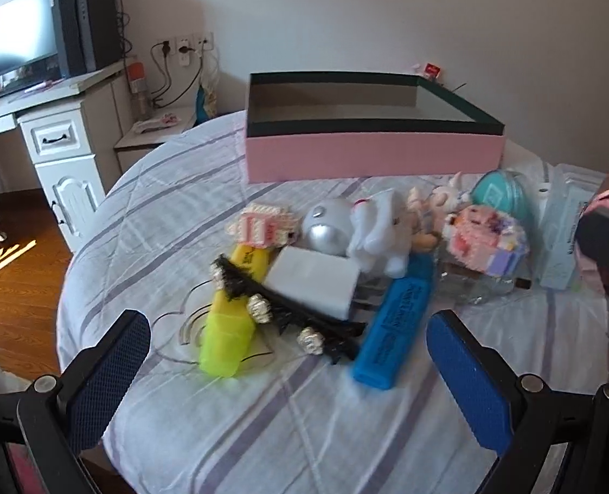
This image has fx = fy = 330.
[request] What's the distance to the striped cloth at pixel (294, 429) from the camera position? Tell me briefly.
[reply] Looks like 0.137 m.
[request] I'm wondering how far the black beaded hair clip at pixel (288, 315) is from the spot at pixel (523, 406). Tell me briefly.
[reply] Around 0.125 m, point to point.
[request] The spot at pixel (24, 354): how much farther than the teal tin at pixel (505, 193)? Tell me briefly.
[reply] That's about 0.631 m.
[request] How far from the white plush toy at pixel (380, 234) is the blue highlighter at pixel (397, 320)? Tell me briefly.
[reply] They're about 0.048 m apart.
